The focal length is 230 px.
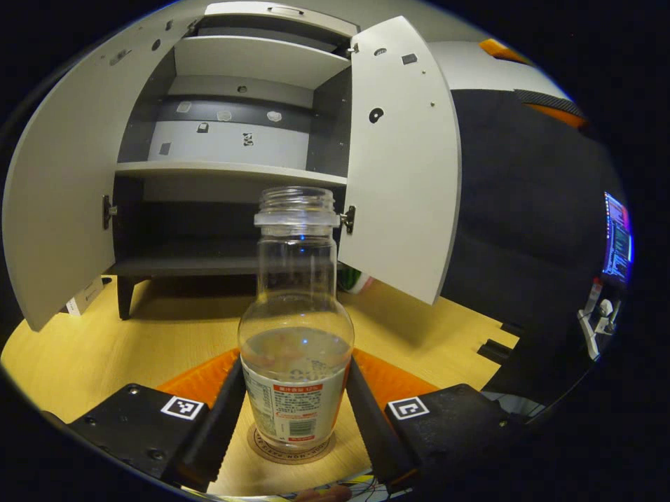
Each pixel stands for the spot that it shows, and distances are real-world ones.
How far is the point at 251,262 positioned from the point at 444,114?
0.449m

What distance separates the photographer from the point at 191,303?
1.372 ft

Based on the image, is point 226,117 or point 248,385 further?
point 226,117

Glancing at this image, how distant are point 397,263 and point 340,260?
0.161 m

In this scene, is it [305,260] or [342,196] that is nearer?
[305,260]

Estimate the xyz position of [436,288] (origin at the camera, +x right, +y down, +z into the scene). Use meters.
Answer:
(0.139, 0.055, 0.277)

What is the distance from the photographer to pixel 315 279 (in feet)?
0.341

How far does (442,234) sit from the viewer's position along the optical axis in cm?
27.2

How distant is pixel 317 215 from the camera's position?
0.333 feet

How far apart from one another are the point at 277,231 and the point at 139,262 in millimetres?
395

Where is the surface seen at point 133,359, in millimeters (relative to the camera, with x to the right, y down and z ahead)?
(-299, 195, 198)

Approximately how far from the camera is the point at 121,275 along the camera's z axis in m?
0.254

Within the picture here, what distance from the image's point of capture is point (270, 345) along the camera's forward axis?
94 mm

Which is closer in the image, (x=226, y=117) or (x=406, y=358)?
(x=406, y=358)

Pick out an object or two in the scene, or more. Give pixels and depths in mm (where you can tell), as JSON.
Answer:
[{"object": "bottle", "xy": [296, 328], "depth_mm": 98}, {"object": "coaster", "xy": [291, 457]}]

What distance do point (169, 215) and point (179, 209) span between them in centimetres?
3.6

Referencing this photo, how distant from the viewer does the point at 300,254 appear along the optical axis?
10.0 cm

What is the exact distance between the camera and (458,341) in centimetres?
42.8
